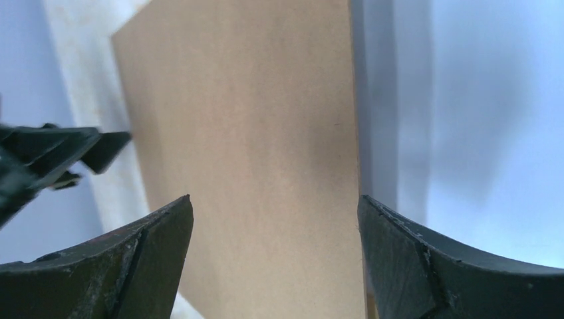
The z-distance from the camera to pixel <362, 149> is 18.8 cm.
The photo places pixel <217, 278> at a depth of 34.6 cm.
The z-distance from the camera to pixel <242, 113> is 23.9 cm.
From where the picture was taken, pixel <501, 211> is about 14.6 cm away.
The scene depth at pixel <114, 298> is 7.7 cm.
